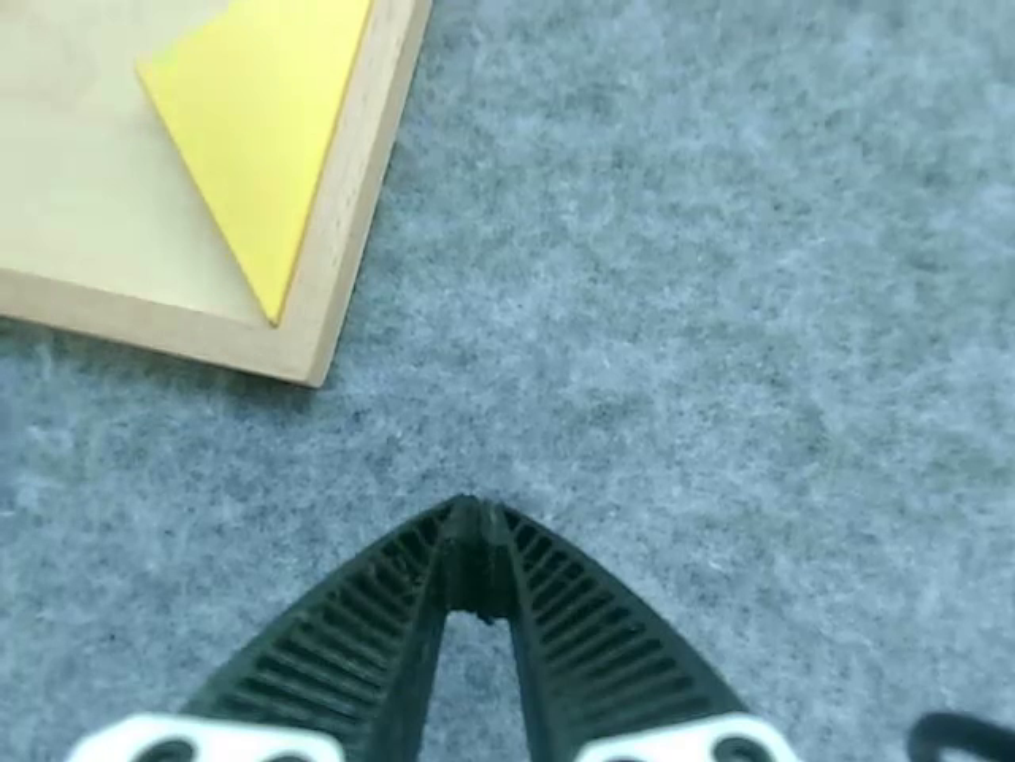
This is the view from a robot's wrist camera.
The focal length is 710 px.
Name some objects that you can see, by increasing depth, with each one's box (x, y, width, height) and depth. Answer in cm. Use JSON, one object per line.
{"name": "yellow triangle piece", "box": [138, 0, 232, 324], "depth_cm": 15.1}
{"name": "wooden tray", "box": [0, 0, 430, 386], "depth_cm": 16.1}

